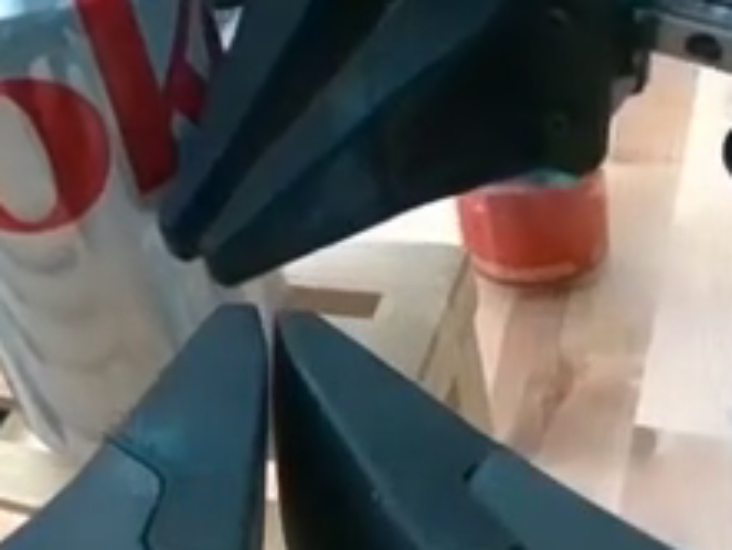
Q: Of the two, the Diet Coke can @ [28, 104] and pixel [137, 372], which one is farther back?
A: pixel [137, 372]
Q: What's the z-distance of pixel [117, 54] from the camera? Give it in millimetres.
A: 170
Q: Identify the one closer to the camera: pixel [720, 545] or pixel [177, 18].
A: pixel [177, 18]
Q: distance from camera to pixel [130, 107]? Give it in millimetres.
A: 176
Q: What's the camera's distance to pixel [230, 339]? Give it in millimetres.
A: 96
